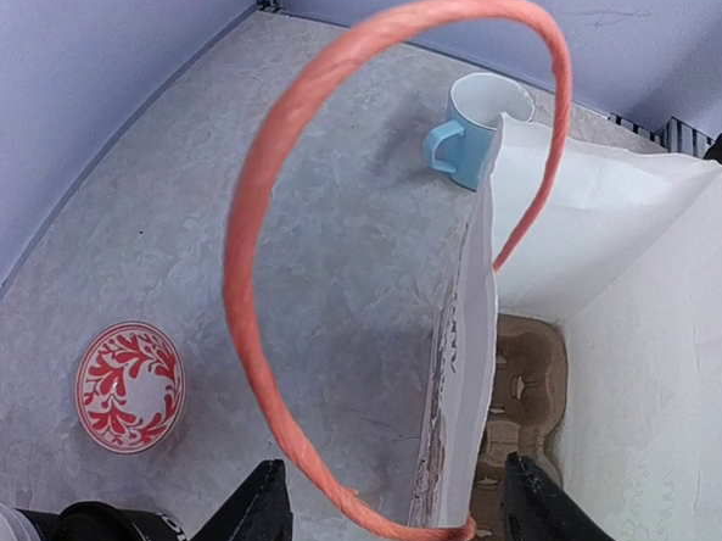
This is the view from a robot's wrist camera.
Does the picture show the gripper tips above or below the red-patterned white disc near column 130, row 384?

Below.

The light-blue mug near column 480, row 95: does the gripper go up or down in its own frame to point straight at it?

Up.

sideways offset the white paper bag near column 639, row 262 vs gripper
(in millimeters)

144 millimeters to the right.

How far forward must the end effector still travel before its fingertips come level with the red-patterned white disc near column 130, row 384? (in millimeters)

199 millimeters.

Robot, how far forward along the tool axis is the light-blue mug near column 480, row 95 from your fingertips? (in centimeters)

37.8 centimeters.

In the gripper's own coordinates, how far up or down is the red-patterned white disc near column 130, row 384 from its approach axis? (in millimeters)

164 millimeters down.

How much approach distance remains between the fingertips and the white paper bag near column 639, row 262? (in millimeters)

138 millimeters.

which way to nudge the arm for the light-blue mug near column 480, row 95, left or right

Right.

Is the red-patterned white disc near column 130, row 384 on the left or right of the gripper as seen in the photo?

Left.

